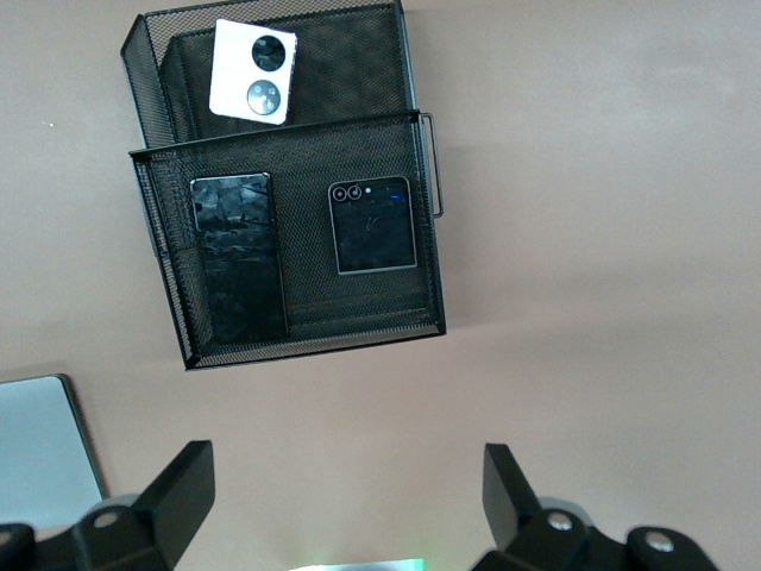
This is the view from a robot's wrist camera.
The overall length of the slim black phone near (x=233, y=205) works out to 15 centimeters.
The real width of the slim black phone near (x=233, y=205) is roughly 7 centimeters.
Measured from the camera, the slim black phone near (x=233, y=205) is 41 centimeters away.
